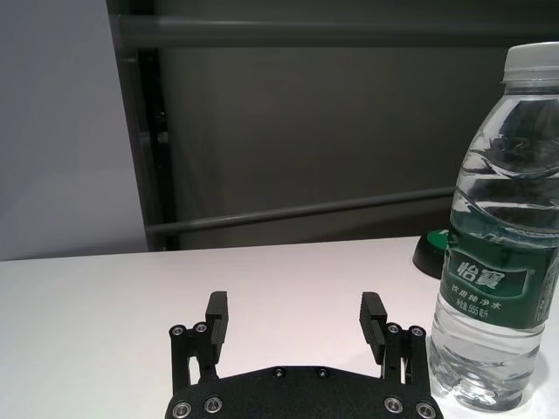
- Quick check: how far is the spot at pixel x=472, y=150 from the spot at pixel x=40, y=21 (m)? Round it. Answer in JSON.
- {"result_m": 0.42}
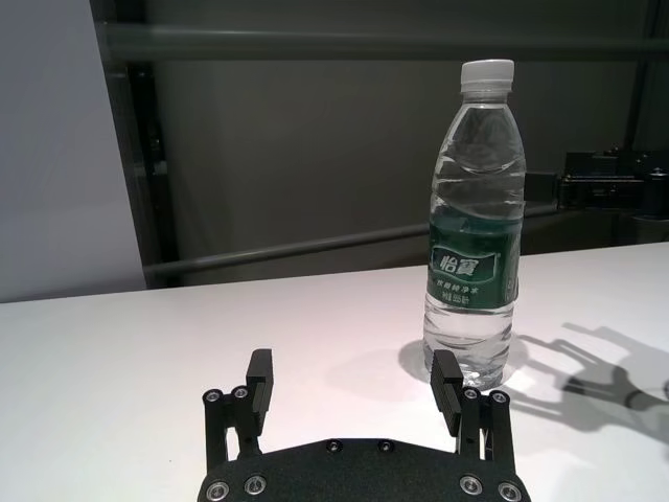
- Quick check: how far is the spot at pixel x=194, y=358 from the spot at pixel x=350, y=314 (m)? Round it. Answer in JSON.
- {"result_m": 0.15}
